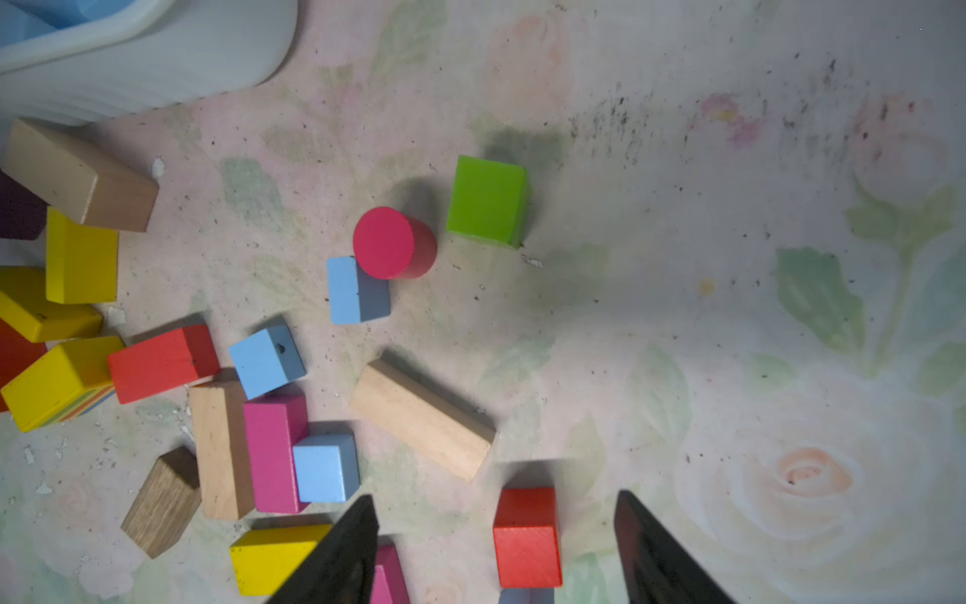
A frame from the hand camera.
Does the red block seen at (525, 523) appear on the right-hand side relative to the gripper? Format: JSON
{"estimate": true}

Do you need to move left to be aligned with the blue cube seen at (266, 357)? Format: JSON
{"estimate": true}

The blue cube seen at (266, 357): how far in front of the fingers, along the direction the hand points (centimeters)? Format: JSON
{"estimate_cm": 9.1}

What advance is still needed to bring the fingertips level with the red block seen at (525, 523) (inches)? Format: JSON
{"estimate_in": 1.4}

